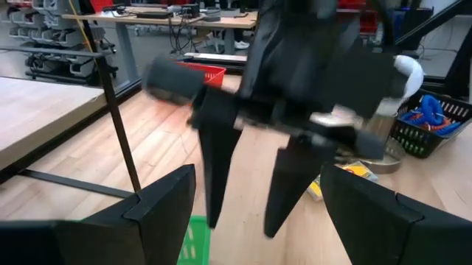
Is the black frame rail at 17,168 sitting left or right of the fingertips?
left

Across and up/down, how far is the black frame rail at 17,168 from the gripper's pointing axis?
left: 33.3 cm, then down: 10.9 cm

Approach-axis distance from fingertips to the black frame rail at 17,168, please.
20.9 cm

